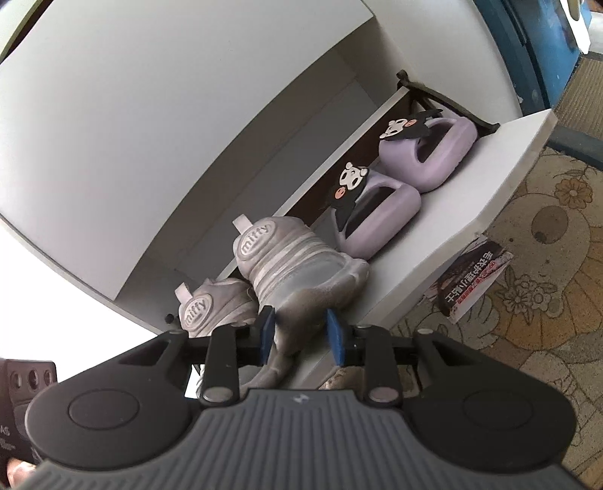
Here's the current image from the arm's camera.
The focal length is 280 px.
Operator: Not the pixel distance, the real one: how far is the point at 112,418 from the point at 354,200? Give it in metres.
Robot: Roughly 0.249 m.
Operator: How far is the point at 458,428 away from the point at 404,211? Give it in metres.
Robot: Roughly 0.202 m.
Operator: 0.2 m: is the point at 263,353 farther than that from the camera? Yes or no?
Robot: No.
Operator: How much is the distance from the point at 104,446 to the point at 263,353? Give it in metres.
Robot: Roughly 0.070 m.
